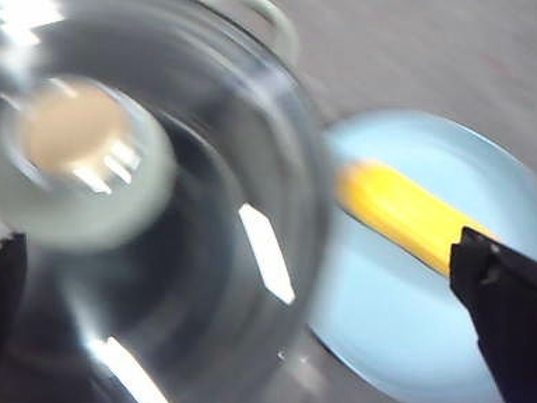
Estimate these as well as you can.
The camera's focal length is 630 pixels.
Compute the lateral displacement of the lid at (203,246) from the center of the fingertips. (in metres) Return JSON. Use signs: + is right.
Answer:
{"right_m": -0.023}
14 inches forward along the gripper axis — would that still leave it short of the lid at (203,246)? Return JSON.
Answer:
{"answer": false}
